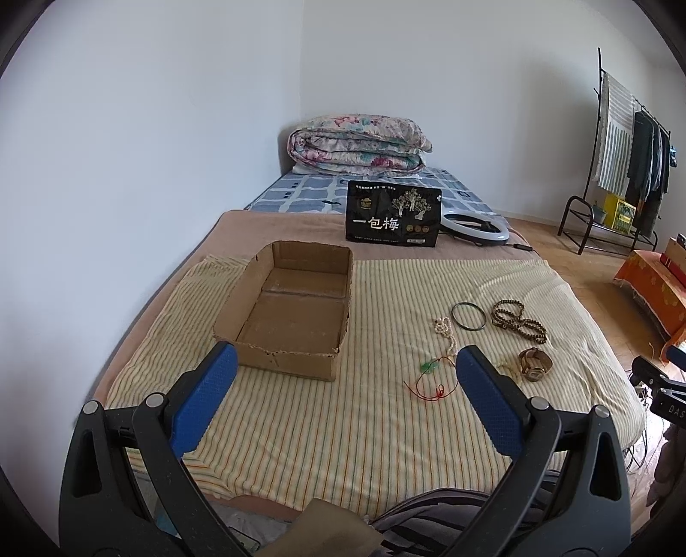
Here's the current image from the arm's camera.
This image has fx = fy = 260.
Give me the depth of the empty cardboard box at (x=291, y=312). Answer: 427 millimetres.
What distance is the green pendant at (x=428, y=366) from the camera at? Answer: 347 millimetres.
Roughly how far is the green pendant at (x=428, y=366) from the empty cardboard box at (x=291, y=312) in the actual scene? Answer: 232 millimetres.
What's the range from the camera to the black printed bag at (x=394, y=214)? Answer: 626 millimetres.
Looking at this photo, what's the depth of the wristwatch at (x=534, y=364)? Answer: 330 millimetres.
